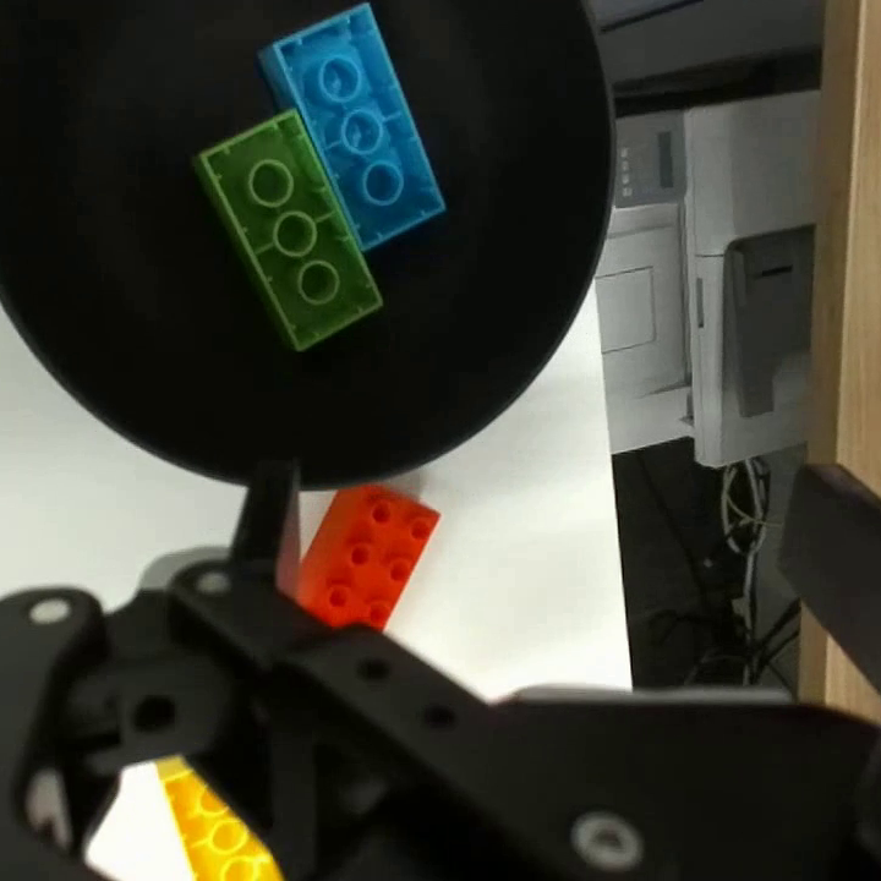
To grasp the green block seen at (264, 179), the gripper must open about 3.3 centimetres.
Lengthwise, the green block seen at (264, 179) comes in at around 6.3 centimetres.
